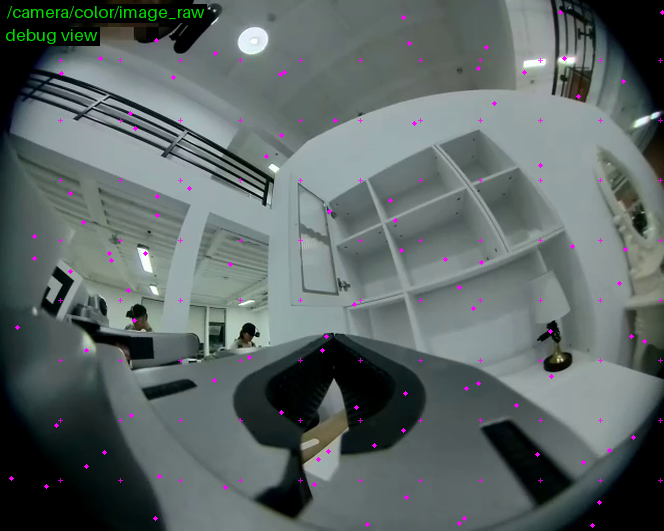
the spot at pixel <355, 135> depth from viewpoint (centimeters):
139.0
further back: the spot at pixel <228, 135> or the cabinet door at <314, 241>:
spot at pixel <228, 135>
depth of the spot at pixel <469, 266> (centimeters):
61.4
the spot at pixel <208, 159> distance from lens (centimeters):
164.5
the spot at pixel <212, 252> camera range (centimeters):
214.8
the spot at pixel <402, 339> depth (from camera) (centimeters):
73.4
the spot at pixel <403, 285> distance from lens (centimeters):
56.6
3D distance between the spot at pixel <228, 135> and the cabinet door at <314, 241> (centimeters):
349.8
